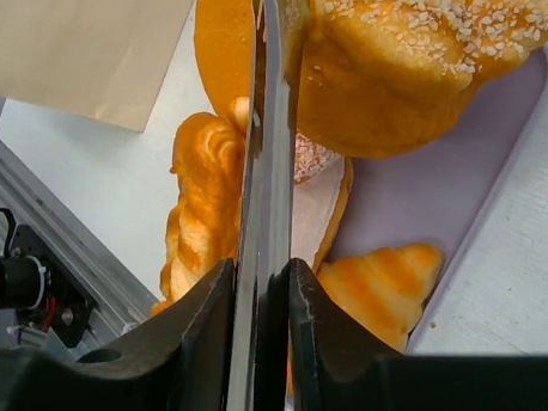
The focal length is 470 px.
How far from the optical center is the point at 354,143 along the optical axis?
225 millimetres

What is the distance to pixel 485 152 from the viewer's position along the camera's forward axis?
30.1 cm

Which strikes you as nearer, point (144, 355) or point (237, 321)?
point (144, 355)

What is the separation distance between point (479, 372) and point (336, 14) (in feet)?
0.545

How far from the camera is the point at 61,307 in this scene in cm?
56.4

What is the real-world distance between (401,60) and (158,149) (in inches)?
14.27

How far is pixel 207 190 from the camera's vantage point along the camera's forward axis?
286 mm

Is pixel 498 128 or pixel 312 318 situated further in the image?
pixel 498 128

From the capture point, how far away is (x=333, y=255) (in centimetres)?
35.7

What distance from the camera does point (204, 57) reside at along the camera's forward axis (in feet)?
1.176

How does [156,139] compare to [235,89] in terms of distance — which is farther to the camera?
[156,139]

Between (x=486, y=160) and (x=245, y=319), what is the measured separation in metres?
0.234

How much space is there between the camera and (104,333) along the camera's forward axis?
529 mm

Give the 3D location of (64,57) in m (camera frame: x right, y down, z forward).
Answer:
(-0.183, -0.129, 0.411)

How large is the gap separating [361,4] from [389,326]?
19.4cm

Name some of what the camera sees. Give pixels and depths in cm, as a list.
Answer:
- bun (413,42): 17.3 cm
- croissant (383,287): 29.3 cm

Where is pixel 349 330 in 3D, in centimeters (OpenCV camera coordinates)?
(1.4, 2.4, 8.8)

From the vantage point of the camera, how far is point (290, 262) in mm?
138
